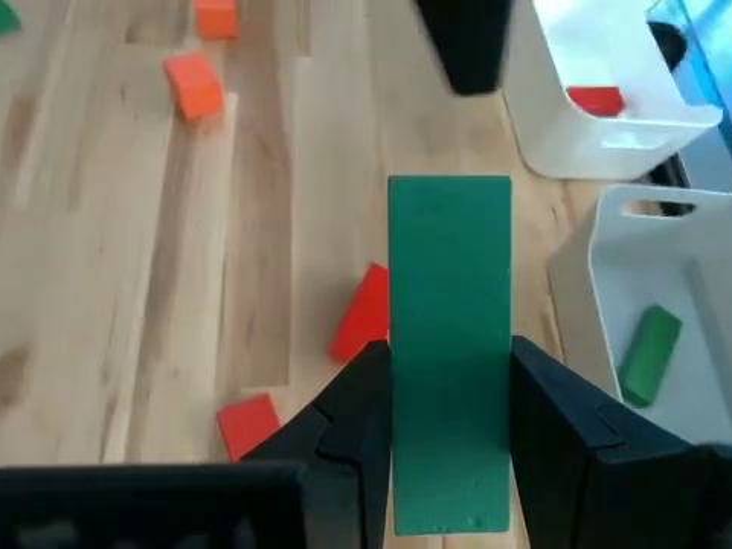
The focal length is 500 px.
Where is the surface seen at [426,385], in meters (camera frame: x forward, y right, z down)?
(0.095, 0.012, 0.021)

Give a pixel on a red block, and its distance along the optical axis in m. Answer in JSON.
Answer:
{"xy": [597, 101], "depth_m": 0.441}

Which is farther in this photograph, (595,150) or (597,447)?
(595,150)

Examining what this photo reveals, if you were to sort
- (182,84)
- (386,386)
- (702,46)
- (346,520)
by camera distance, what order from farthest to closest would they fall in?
(702,46)
(182,84)
(386,386)
(346,520)

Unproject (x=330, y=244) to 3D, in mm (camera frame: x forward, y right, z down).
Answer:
(353, -25, -21)

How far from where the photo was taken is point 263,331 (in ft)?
1.048

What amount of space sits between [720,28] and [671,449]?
2.913 m

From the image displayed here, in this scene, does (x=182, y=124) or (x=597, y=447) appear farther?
(x=182, y=124)

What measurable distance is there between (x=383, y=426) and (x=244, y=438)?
217 millimetres

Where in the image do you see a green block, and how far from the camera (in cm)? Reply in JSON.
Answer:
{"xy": [450, 343], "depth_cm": 9.5}

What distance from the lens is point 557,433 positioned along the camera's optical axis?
6.9cm

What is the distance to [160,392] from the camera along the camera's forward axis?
29.5 centimetres

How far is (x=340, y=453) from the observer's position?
6.1cm

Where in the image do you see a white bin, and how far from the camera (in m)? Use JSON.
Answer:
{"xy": [693, 330], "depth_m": 0.369}

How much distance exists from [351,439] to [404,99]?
0.400 meters

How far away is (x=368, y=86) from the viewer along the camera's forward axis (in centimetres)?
42.2

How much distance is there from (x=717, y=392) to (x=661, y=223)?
133 mm

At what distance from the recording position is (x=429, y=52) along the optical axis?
0.453 m

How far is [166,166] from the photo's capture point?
0.356m

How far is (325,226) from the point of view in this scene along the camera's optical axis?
35.8 centimetres
